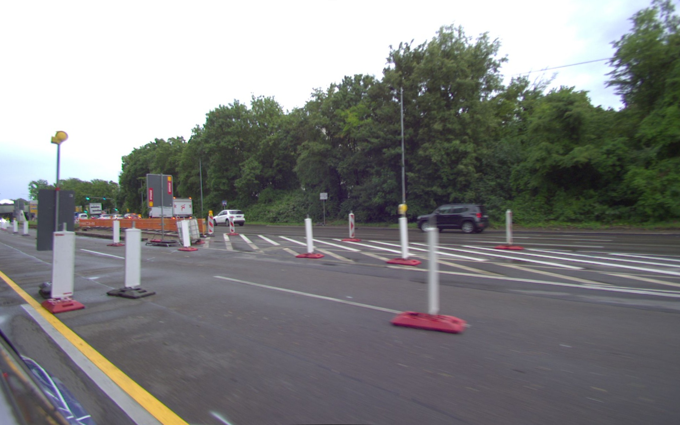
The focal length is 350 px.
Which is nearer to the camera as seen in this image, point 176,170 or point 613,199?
point 613,199

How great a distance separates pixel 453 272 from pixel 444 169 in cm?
1743

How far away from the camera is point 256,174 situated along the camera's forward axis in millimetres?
43095

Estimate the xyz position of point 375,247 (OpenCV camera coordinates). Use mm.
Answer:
(1599, 1384, 13767)

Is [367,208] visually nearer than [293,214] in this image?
Yes

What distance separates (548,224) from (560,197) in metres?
1.73

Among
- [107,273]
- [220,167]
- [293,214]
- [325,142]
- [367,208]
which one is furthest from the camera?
[220,167]

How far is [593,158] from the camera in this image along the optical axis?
20.4 meters

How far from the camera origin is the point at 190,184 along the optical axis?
5625 cm

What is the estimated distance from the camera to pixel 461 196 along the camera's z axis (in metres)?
24.6

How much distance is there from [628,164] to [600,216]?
3094 millimetres

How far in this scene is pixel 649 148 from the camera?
19698mm

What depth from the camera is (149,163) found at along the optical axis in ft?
241

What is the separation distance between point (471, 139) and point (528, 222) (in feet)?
22.8

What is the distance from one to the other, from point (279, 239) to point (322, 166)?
21.3m

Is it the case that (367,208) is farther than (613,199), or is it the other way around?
(367,208)

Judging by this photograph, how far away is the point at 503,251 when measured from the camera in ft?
37.3

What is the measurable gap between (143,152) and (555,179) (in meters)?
78.8

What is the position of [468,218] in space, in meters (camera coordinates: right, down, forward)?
(7.50, 0.40, 19.79)

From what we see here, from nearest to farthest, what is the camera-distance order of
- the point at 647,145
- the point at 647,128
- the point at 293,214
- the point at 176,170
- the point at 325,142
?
the point at 647,128 → the point at 647,145 → the point at 293,214 → the point at 325,142 → the point at 176,170

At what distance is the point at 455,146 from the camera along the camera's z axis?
79.5 feet

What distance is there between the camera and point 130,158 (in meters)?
78.7

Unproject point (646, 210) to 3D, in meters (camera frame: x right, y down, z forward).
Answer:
(15.78, -0.04, 17.89)
